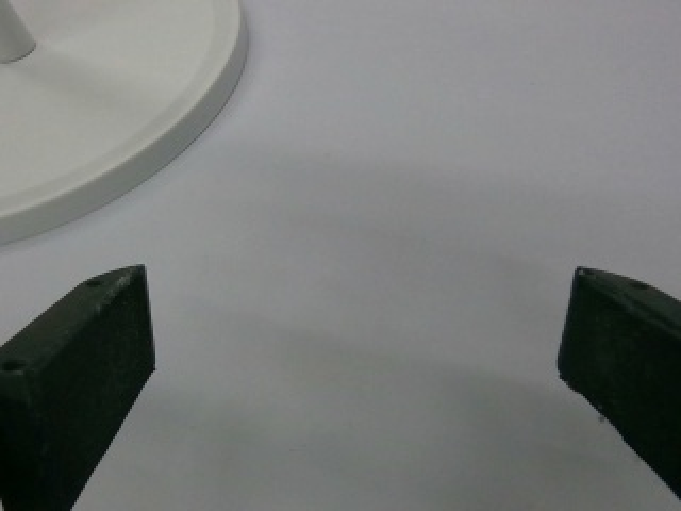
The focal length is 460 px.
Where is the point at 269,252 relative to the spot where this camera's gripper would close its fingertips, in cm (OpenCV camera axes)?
(-2.5, -0.7, 3.0)

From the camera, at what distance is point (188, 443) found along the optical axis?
11.2 centimetres

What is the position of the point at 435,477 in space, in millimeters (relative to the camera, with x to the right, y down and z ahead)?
(22, 51, 108)

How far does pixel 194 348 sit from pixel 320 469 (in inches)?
1.84

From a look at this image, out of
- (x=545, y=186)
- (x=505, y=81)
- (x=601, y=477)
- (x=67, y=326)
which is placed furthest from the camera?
(x=505, y=81)

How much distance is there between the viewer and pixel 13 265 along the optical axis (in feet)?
0.468

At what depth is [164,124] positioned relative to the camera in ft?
0.534

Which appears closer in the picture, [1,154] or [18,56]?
[1,154]

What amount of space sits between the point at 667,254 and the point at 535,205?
0.126 ft

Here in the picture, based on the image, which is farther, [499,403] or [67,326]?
[499,403]

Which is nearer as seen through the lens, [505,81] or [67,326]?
[67,326]

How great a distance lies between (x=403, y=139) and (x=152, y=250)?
9.5 centimetres

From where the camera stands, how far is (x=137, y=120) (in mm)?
165

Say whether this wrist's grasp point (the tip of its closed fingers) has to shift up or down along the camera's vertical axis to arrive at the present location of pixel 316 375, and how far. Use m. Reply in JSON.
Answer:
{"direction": "down", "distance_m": 0.025}

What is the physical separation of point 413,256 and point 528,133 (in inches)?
2.68

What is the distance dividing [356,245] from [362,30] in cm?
11.5

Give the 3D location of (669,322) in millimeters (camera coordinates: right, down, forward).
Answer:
(47, 10, 69)

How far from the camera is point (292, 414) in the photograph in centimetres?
11.6

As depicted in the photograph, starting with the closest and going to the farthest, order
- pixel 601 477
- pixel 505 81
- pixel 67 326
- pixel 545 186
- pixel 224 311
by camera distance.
pixel 67 326 < pixel 601 477 < pixel 224 311 < pixel 545 186 < pixel 505 81

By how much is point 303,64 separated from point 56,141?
0.331ft

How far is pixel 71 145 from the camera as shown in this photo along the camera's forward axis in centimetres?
15.9

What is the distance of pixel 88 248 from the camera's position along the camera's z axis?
0.146 metres

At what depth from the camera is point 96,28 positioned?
0.200 meters

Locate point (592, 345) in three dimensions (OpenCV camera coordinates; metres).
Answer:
(0.043, 0.016, 0.082)

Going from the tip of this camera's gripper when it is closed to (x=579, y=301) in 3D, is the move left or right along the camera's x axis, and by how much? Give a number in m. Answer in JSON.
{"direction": "right", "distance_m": 0.040}

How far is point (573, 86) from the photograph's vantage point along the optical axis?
0.181 m

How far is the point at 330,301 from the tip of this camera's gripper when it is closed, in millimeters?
22
